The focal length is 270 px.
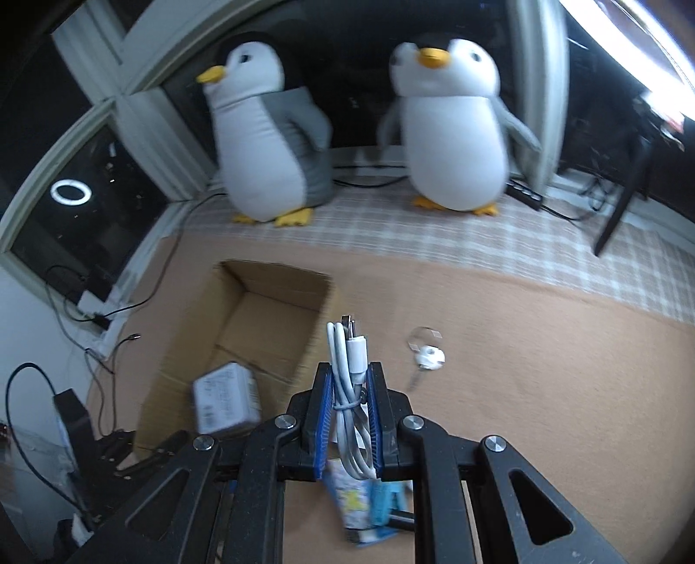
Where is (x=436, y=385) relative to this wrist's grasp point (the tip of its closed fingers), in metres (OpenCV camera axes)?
(0.074, 0.035, 0.085)

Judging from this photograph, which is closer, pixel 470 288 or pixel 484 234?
pixel 470 288

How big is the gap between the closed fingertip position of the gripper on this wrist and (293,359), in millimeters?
143

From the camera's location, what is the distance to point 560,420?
160 mm

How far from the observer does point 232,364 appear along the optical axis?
0.251 m

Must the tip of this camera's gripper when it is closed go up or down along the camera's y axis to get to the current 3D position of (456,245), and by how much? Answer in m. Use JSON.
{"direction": "up", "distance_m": 0.099}

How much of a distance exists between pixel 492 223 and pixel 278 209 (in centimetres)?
29.0

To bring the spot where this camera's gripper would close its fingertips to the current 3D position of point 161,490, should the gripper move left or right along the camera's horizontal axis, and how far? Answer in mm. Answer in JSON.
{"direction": "left", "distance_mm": 48}

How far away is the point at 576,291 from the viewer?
0.204 m

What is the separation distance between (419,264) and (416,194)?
4.84 inches

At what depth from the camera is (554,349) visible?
0.190 meters

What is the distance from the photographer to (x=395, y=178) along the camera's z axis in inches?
14.37

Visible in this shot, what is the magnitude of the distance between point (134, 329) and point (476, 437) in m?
0.565

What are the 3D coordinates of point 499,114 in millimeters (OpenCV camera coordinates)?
(148, -184, 184)

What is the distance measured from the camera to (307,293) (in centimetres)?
26.3

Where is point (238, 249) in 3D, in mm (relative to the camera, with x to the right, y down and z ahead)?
(-171, -80, 387)

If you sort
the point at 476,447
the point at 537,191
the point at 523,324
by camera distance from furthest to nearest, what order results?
the point at 537,191 → the point at 523,324 → the point at 476,447

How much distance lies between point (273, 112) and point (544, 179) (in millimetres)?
359

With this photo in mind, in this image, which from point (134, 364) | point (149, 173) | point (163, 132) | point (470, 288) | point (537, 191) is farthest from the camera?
point (149, 173)

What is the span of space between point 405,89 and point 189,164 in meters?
0.541

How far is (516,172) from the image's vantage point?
11.33 inches

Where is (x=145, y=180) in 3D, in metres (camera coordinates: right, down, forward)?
(-0.506, -0.301, 0.473)

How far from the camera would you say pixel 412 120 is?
223mm

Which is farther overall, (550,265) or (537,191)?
(537,191)

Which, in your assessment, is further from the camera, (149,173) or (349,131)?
(149,173)

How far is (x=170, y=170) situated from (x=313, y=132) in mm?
449

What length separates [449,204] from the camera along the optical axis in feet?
0.931
